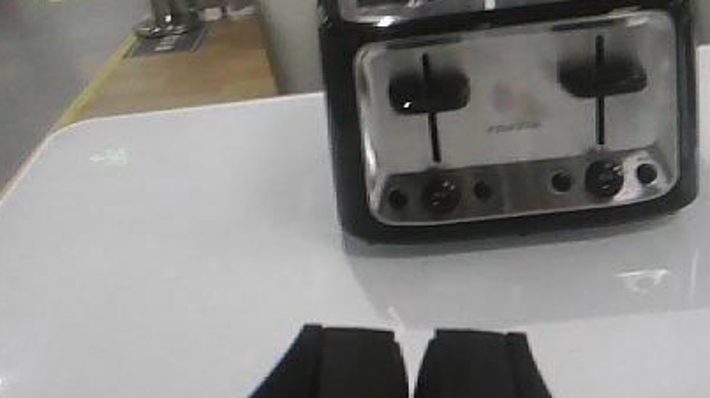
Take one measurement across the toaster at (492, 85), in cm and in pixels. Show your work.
True span ~ 24.5 cm
Edge pixels: (326, 102), (692, 65)
Span in the image = sqrt((692 - 326)**2 + (102 - 65)**2) = 368 px
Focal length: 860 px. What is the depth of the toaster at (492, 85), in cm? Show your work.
Distance from the camera = focal length * true span / span in the image = 860 * 24.5 / 368 = 57.3 cm
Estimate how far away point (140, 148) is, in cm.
85.9
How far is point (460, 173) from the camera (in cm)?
60.5
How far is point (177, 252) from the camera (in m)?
0.670
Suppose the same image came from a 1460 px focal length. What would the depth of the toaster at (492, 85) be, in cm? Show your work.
Distance from the camera = focal length * true span / span in the image = 1460 * 24.5 / 368 = 97.2 cm
